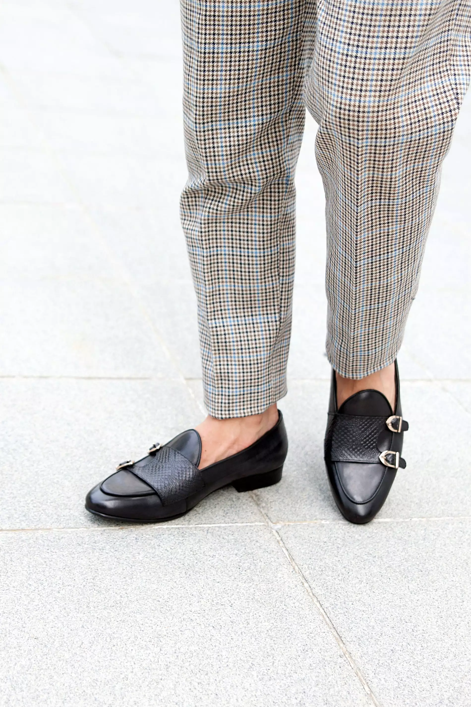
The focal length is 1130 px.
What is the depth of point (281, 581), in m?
1.283
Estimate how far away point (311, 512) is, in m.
1.412
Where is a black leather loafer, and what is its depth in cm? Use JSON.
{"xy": [184, 476], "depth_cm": 136.5}
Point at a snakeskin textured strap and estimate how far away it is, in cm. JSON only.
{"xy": [170, 476], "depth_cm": 136.3}
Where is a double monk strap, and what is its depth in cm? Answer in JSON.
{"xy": [364, 438], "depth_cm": 141.7}
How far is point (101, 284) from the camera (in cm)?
201.7
